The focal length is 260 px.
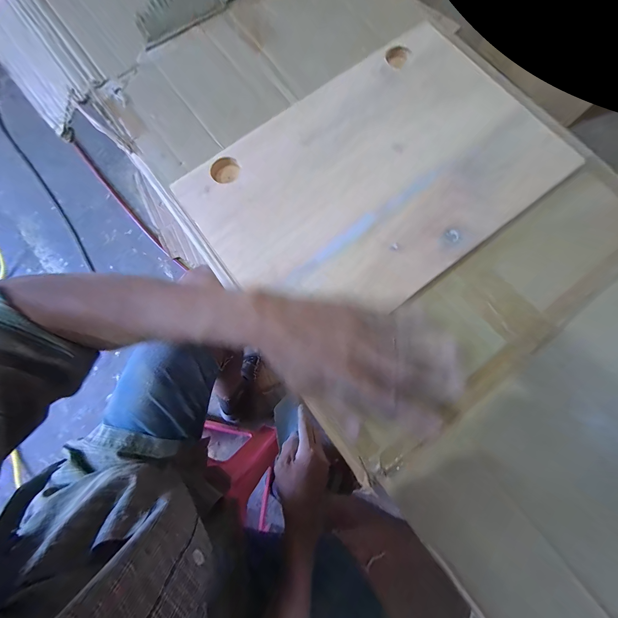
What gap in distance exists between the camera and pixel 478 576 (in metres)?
0.322

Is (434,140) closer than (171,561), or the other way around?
(171,561)

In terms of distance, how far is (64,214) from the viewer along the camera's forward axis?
87.2cm

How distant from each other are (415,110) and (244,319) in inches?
12.55

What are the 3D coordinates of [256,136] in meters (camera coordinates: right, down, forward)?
(-0.061, -0.202, 0.308)

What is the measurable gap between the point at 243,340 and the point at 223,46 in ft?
1.343

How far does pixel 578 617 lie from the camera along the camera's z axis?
240mm

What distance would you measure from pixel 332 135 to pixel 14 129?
1339 millimetres

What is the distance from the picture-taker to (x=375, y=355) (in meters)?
0.197

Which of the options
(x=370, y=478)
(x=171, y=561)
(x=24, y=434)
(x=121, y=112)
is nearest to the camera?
(x=24, y=434)

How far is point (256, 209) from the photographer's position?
28.7 cm

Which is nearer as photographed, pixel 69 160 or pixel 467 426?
pixel 467 426

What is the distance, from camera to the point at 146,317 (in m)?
0.204

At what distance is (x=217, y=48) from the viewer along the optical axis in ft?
1.155

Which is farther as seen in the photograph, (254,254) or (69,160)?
(69,160)

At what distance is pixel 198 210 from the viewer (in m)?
0.292

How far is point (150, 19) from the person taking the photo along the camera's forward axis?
347 millimetres

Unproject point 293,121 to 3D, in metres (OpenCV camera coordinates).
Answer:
(-0.018, -0.220, 0.309)

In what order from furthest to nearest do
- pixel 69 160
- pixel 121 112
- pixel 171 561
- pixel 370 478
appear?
pixel 69 160
pixel 121 112
pixel 370 478
pixel 171 561

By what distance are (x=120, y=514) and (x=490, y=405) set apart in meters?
0.361

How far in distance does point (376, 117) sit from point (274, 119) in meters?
0.120

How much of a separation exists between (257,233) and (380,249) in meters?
0.132

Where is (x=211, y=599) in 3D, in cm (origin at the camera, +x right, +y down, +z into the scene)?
(-10.9, 32.6, 29.7)
